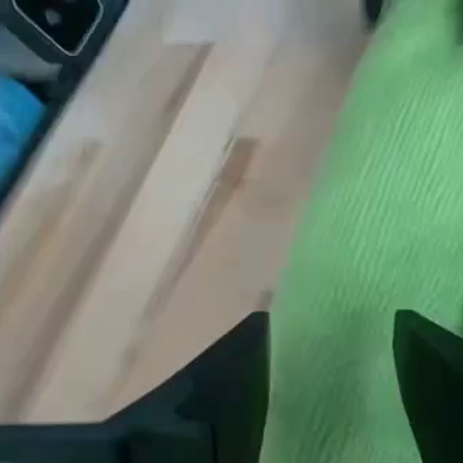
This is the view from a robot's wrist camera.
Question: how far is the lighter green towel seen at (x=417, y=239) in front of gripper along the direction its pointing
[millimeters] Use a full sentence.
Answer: Depth-wise, along the approach, the lighter green towel seen at (x=417, y=239) lies in front of the fingers by 25 mm.

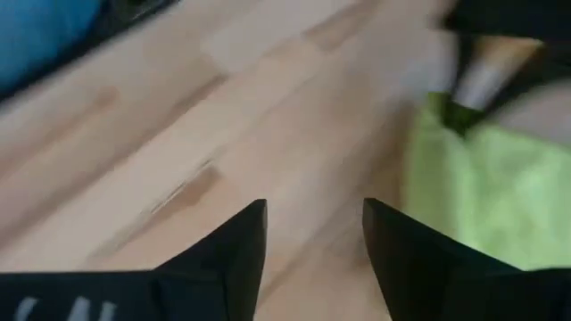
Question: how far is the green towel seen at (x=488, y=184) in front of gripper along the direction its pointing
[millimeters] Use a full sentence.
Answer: Depth-wise, along the approach, the green towel seen at (x=488, y=184) lies in front of the fingers by 80 mm.

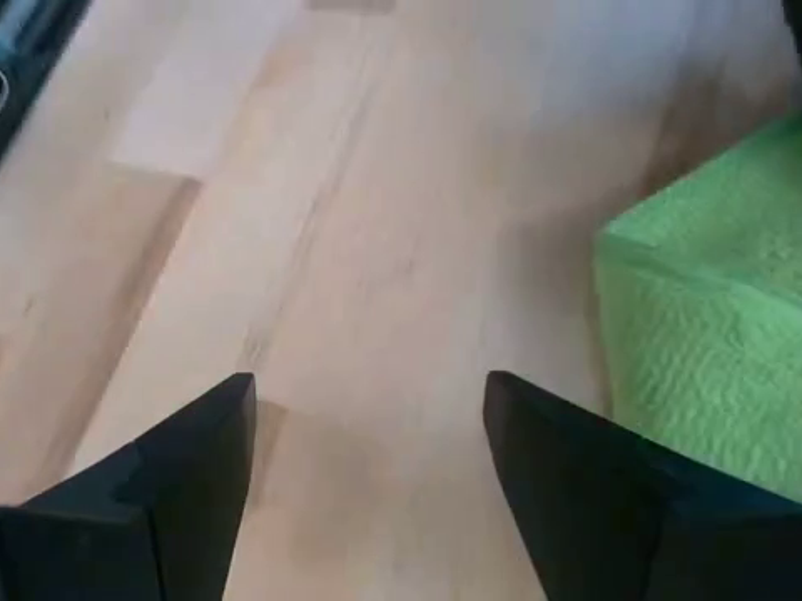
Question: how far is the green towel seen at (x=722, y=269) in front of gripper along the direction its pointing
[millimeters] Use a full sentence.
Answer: Depth-wise, along the approach, the green towel seen at (x=722, y=269) lies in front of the fingers by 15 mm.

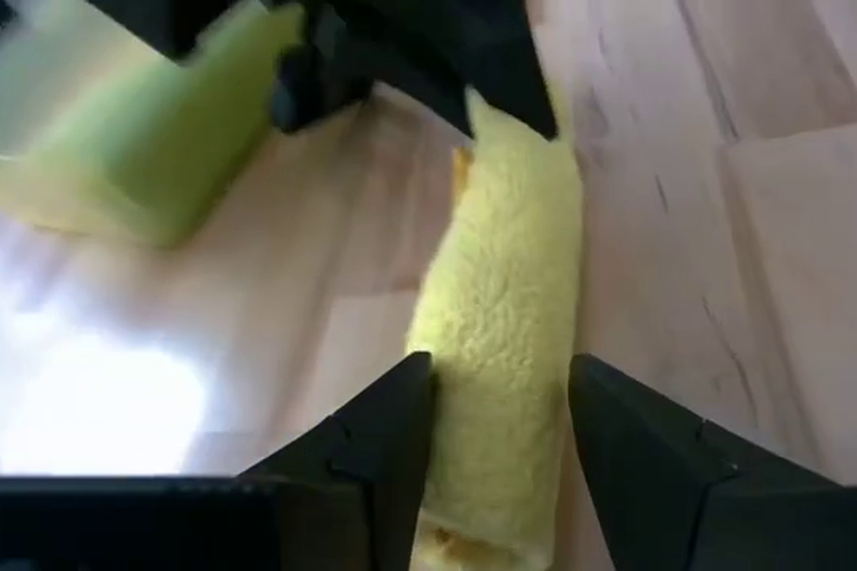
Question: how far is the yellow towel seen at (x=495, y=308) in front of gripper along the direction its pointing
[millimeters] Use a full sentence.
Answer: Depth-wise, along the approach, the yellow towel seen at (x=495, y=308) lies in front of the fingers by 12 mm.

